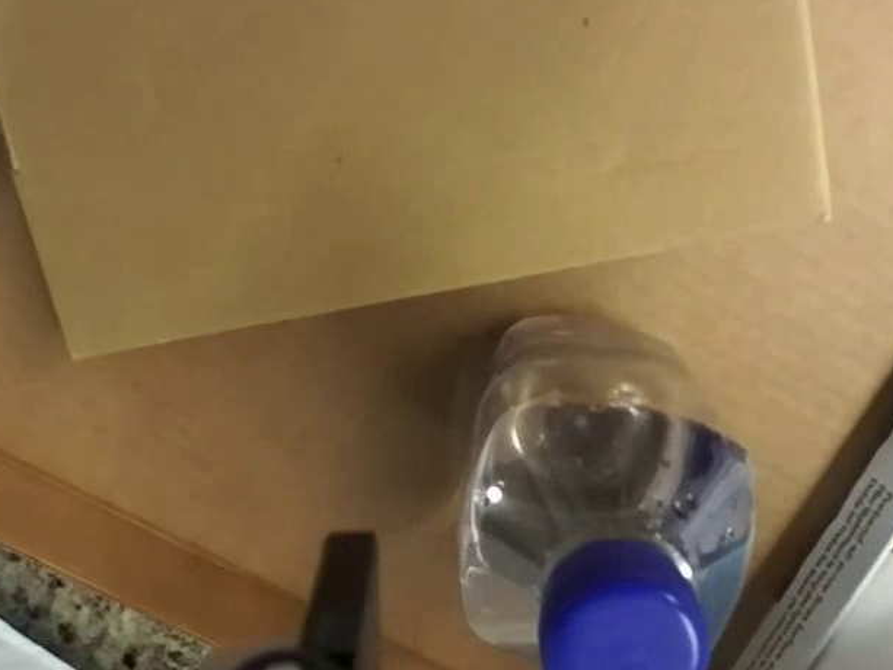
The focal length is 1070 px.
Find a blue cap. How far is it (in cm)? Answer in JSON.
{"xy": [628, 651], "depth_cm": 18.6}
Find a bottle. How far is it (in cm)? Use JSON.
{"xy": [584, 478], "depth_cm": 22.3}
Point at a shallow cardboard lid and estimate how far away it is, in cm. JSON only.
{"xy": [236, 449], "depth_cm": 36.7}
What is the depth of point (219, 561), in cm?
37.8
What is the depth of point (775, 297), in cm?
34.4
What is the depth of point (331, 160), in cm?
29.8
